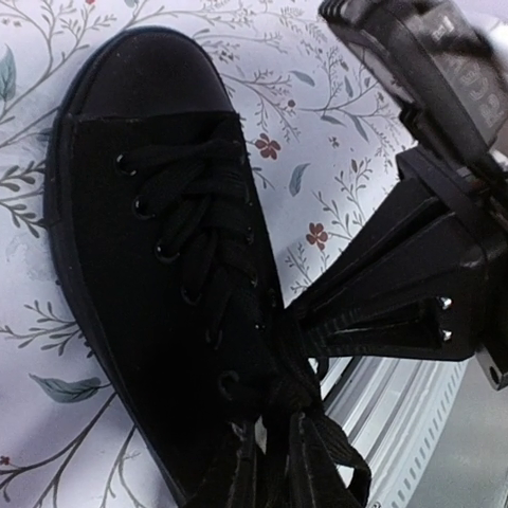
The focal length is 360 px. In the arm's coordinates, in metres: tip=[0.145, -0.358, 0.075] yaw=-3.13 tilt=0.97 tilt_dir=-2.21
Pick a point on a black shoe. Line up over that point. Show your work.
Black shoe: at (163, 254)
Going straight down, the gripper lands at: (218, 416)
Gap right in the image ≈ -0.022 m
Gap up in the image ≈ 0.054 m
Image right, in the arm's axes = (cos(yaw), sin(yaw)) = (cos(-3.13), sin(-3.13)) = (-1.000, -0.012)
Image up, in the arm's axes = (-sin(yaw), cos(yaw)) = (0.012, -1.000)
Move = gap right × image right + gap up × image up = -0.022 × (-1.000, -0.012) + 0.054 × (0.012, -1.000) = (0.023, -0.054) m
New position = tip + move = (0.145, -0.358) + (0.023, -0.054) = (0.168, -0.412) m
Distance to move = √(0.023² + (-0.054)²) = 0.059 m
Lined up before the move (within 0.02 m)? 0.059 ≥ 0.02, so no
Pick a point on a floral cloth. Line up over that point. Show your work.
Floral cloth: at (36, 431)
Going straight down, the gripper lands at: (218, 416)
Gap right in the image ≈ -0.058 m
Gap up in the image ≈ -0.013 m
Image right, in the arm's axes = (cos(yaw), sin(yaw)) = (cos(-3.13), sin(-3.13)) = (-1.000, -0.012)
Image up, in the arm's axes = (-sin(yaw), cos(yaw)) = (0.012, -1.000)
Move = gap right × image right + gap up × image up = -0.058 × (-1.000, -0.012) + (-0.013) × (0.012, -1.000) = (0.058, 0.014) m
New position = tip + move = (0.145, -0.358) + (0.058, 0.014) = (0.203, -0.344) m
Distance to move = √(0.058² + 0.014²) = 0.060 m
Lined up before the move (within 0.02 m)? 0.060 ≥ 0.02, so no
